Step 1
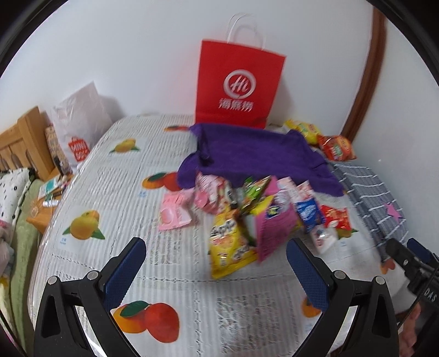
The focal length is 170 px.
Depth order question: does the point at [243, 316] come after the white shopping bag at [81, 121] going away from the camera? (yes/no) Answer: no
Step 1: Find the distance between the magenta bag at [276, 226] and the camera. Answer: 20.7 centimetres
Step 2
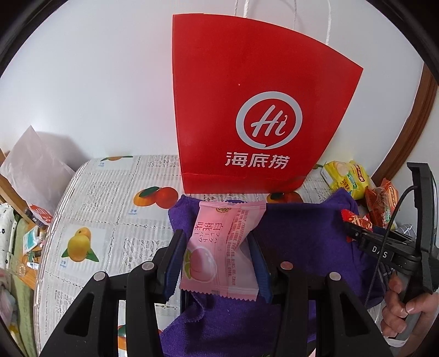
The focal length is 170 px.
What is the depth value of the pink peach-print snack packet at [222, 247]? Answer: 9.9 centimetres
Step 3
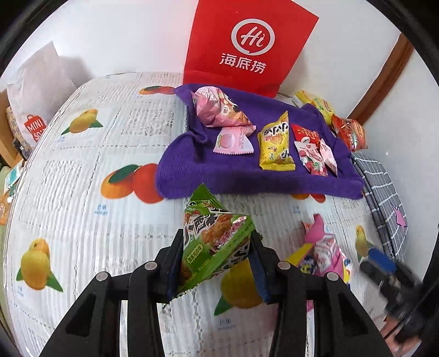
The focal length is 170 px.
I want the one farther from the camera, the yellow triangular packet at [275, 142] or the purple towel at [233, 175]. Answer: the yellow triangular packet
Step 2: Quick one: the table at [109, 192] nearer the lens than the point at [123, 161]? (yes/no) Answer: yes
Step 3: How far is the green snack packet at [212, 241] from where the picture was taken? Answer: 8.6 centimetres
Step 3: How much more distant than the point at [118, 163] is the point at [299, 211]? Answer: 2.9 centimetres
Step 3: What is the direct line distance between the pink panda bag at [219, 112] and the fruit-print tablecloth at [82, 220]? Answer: 22.1 centimetres
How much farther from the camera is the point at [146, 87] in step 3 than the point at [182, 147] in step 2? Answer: 7.9 centimetres
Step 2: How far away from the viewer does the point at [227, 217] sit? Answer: 11.5 centimetres
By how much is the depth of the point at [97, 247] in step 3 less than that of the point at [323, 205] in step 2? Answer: 12.8 centimetres
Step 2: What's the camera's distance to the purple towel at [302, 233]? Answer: 25.2 centimetres
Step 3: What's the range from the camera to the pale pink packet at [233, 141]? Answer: 22.3 centimetres
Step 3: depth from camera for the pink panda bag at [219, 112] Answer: 21.8 centimetres
